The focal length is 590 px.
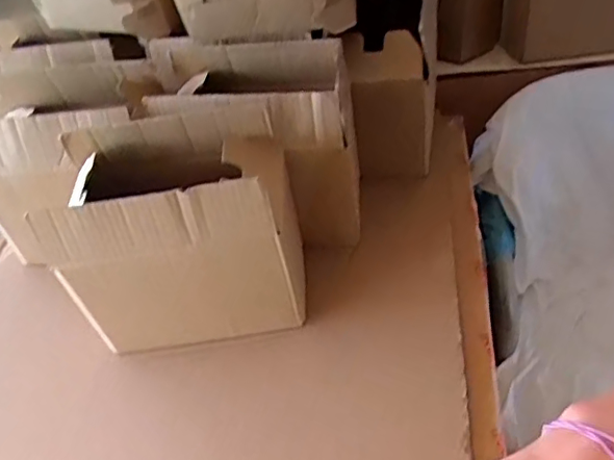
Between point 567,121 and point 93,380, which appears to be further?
point 567,121

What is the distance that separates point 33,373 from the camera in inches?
27.43

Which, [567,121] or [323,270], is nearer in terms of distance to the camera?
[323,270]

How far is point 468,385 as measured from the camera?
59.7 centimetres

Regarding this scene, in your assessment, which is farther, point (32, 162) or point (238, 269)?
point (32, 162)

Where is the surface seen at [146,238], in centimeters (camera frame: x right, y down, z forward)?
(-15.0, 0.8, 54.9)

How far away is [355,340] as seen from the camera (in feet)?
2.14

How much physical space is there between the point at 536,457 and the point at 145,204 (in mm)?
378

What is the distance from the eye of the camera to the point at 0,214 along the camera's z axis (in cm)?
73.2

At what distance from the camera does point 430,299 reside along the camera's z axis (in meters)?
0.69

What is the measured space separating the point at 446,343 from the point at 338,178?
0.737 feet

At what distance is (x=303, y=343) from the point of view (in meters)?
0.65

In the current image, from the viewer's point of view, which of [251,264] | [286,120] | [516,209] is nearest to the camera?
[251,264]

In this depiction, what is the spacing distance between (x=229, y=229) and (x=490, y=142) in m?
0.58

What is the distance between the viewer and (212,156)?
650mm

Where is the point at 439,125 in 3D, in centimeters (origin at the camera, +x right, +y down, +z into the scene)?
(20.8, -16.4, 92.1)

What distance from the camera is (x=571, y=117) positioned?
1.00 metres

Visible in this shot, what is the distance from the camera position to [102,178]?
25.78 inches

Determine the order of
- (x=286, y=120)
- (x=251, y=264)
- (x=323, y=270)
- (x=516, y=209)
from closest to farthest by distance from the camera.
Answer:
(x=251, y=264), (x=286, y=120), (x=323, y=270), (x=516, y=209)

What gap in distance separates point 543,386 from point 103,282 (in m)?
0.66

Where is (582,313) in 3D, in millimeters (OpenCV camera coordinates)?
(492, 150, 1050)

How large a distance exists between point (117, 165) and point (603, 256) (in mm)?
853

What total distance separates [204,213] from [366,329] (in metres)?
0.24
